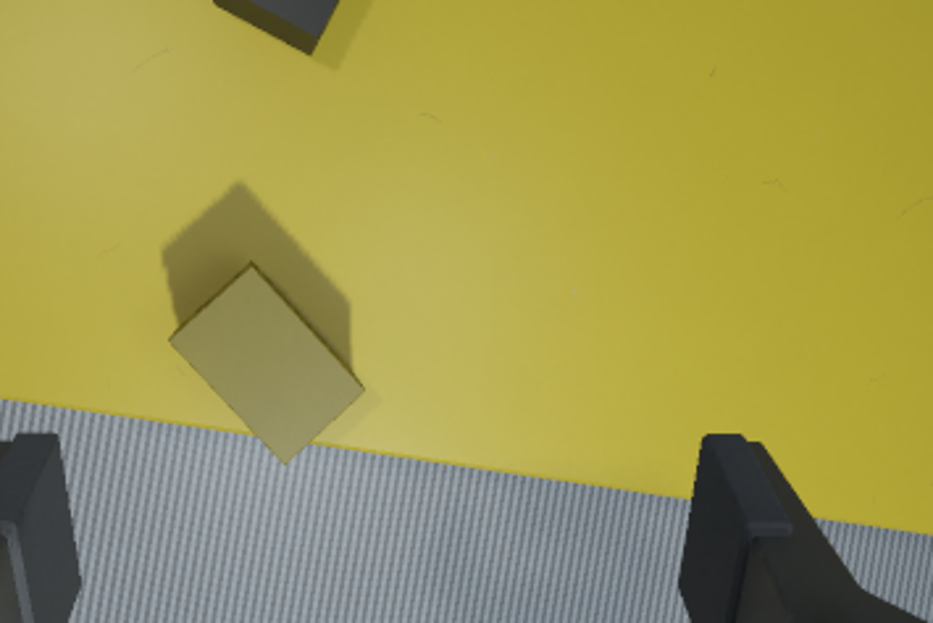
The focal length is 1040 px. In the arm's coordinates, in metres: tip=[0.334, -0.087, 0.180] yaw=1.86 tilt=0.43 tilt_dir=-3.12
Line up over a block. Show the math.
Block: pixel (266, 364)
Going straight down, the gripper lands at: (296, 322)
Error right in the picture ≈ -0.011 m
Error up in the picture ≈ -0.016 m
Picture right, in the arm's axes = (cos(yaw), sin(yaw)) = (cos(1.86), sin(1.86)) = (-0.285, 0.958)
Picture up, in the arm's axes = (-sin(yaw), cos(yaw)) = (-0.958, -0.285)
Move = error right * picture right + error up * picture up = -0.011 * (-0.285, 0.958) + (-0.016) * (-0.958, -0.285) = (0.018, -0.006) m
Goal = tip + move = (0.334, -0.087) + (0.018, -0.006) = (0.352, -0.093) m
Distance to move = sqrt(0.018^2 + (-0.006)^2) = 0.019 m
Already lined up (within 0.02 m)? 0.019 < 0.02, so yes
